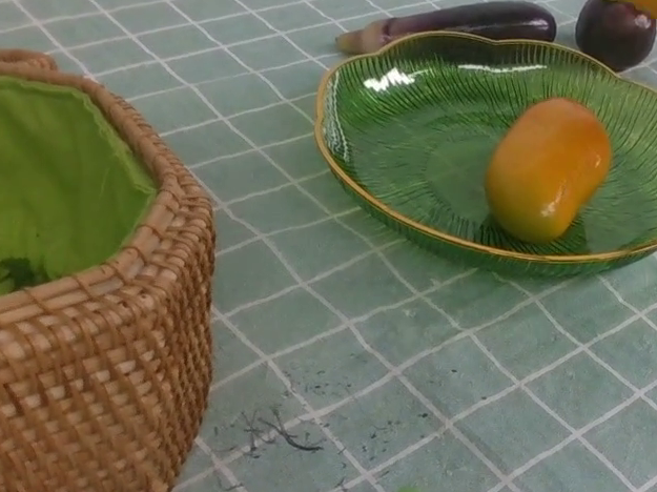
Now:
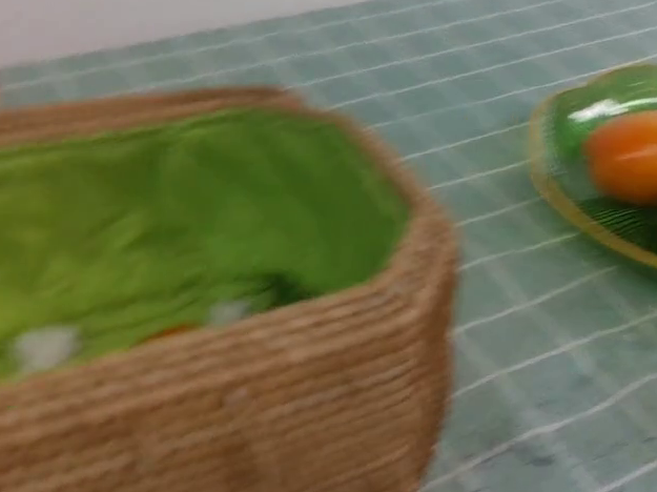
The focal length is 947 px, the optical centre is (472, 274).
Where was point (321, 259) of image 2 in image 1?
[69, 242]
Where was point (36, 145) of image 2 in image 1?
out of view
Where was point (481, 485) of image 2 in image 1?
[244, 478]
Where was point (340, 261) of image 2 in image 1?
[89, 244]
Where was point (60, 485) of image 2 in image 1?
out of view
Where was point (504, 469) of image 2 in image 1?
[272, 454]
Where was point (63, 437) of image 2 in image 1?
out of view
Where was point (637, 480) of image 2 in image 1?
[409, 457]
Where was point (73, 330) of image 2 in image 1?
out of view
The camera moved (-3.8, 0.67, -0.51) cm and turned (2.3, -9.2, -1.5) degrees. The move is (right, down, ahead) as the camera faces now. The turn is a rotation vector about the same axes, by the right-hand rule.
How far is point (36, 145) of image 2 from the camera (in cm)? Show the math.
In image 1: out of view, so can't triangulate
Depth ≈ 39.6 cm
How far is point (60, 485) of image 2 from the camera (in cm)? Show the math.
In image 1: out of view, so can't triangulate
Depth ≈ 29.5 cm
